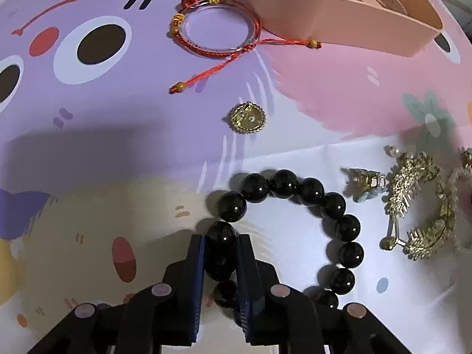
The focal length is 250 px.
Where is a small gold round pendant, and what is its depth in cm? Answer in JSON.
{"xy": [248, 116], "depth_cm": 13.8}
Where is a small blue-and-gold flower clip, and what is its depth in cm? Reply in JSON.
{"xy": [365, 185], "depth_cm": 12.9}
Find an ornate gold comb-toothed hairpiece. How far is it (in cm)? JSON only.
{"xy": [415, 205], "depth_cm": 13.3}
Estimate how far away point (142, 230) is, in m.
0.130
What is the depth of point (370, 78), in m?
0.149
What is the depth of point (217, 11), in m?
0.155
